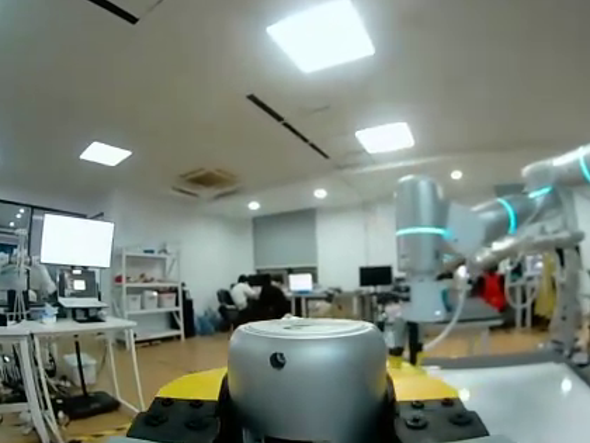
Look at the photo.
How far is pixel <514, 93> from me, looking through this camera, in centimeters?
Maybe 214.8 cm.
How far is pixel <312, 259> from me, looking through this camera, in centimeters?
Maybe 571.0 cm.
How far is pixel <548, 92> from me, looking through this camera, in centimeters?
Maybe 194.2 cm.
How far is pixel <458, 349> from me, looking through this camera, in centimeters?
Maybe 287.4 cm.
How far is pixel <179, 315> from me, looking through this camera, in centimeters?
Maybe 480.1 cm.
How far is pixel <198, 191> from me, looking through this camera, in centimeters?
Maybe 505.1 cm.
